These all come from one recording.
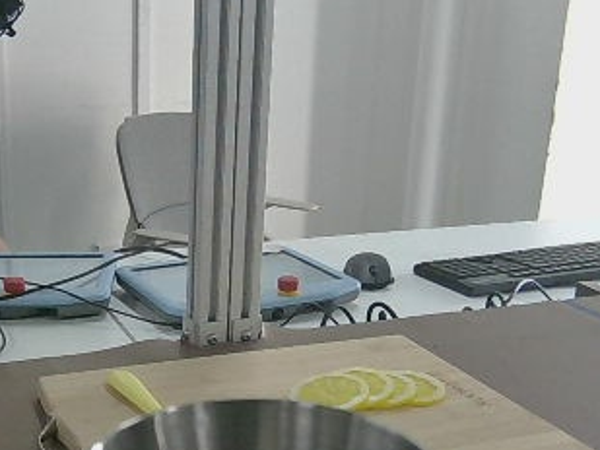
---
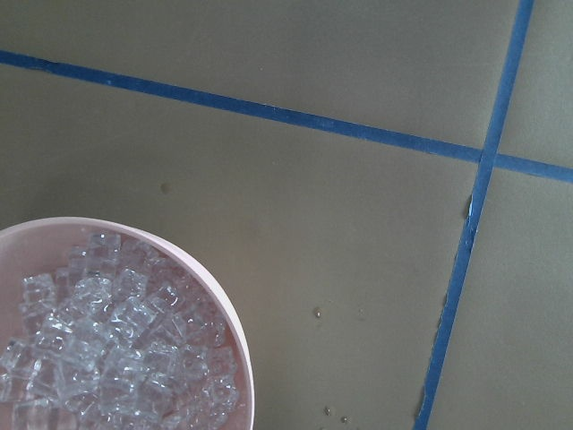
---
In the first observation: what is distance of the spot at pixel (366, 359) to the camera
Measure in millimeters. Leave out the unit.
756
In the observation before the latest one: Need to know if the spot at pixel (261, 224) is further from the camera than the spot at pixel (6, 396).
Yes.
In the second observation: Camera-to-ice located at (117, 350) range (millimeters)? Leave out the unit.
279
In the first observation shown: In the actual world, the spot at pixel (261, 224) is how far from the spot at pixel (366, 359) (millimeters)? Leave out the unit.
149
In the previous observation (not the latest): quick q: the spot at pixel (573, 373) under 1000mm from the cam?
Yes.
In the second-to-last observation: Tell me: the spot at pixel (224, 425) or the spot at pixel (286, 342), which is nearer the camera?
spot at pixel (224, 425)
